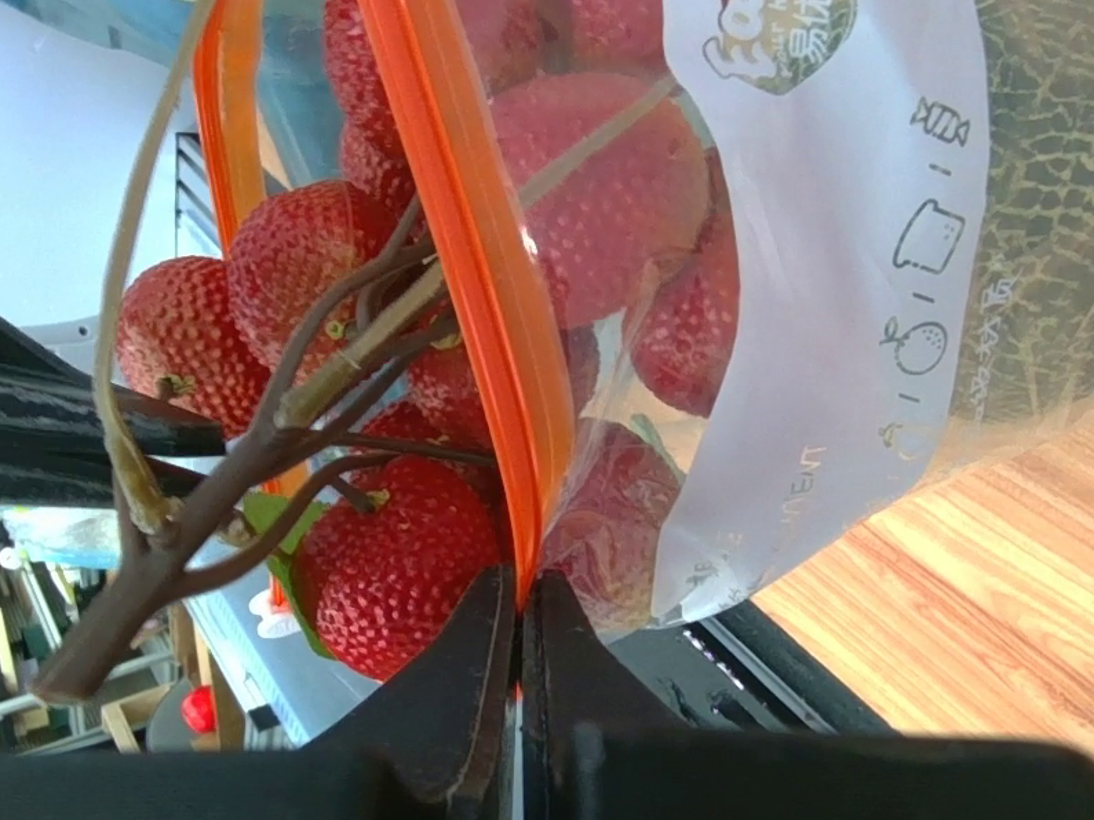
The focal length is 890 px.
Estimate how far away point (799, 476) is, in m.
0.137
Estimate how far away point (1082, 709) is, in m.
0.299
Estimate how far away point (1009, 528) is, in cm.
30.6
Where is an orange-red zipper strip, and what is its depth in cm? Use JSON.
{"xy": [477, 236], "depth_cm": 10.3}
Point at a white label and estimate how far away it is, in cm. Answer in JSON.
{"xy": [826, 301], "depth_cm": 12.3}
